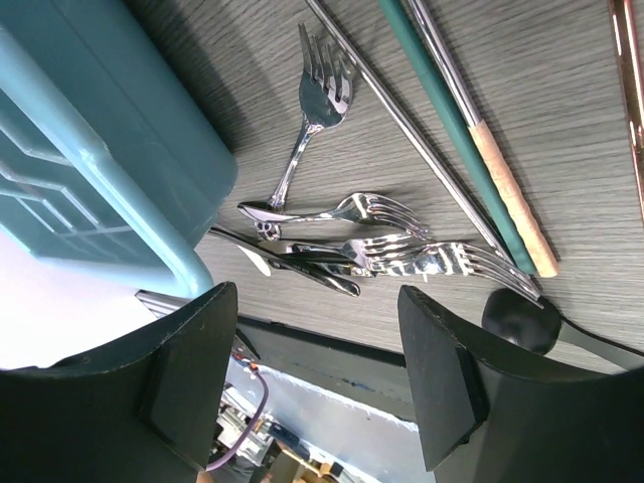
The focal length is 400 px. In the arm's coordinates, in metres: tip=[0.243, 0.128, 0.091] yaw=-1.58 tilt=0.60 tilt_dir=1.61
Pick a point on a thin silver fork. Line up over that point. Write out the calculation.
Thin silver fork: at (325, 86)
Spot straight below the gripper: (409, 174)
Offset right in the picture ≈ -0.047 m
Offset up in the picture ≈ 0.032 m
Picture right, in the arm's axes = (cos(yaw), sin(yaw)) = (cos(-1.58), sin(-1.58)) = (-0.009, -1.000)
Picture up, in the arm's axes = (-sin(yaw), cos(yaw)) = (1.000, -0.009)
Move = offset right × picture right + offset up × picture up = -0.047 × (-0.009, -1.000) + 0.032 × (1.000, -0.009) = (0.032, 0.047) m
New position = tip + move = (0.243, 0.128) + (0.032, 0.047) = (0.275, 0.175) m
Distance to move = √(0.032² + 0.047²) = 0.057 m
Lined up before the move (within 0.02 m)? 0.057 ≥ 0.02, so no
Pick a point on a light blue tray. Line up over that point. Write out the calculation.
Light blue tray: at (117, 171)
Spot straight below the gripper: (409, 174)
Offset right in the picture ≈ -0.086 m
Offset up in the picture ≈ 0.024 m
Picture right, in the arm's axes = (cos(yaw), sin(yaw)) = (cos(-1.58), sin(-1.58)) = (-0.009, -1.000)
Picture up, in the arm's axes = (-sin(yaw), cos(yaw)) = (1.000, -0.009)
Move = offset right × picture right + offset up × picture up = -0.086 × (-0.009, -1.000) + 0.024 × (1.000, -0.009) = (0.025, 0.086) m
New position = tip + move = (0.243, 0.128) + (0.025, 0.086) = (0.268, 0.214) m
Distance to move = √(0.025² + 0.086²) = 0.090 m
Lined up before the move (within 0.02 m)? 0.090 ≥ 0.02, so no
